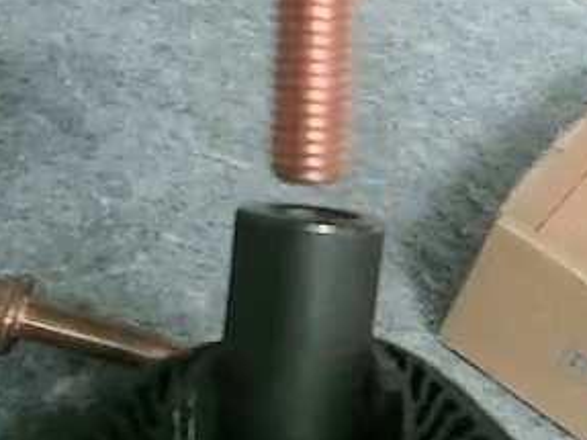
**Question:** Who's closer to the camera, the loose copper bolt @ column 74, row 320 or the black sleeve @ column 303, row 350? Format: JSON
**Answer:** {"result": "black sleeve"}

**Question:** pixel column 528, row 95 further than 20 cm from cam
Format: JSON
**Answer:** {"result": true}

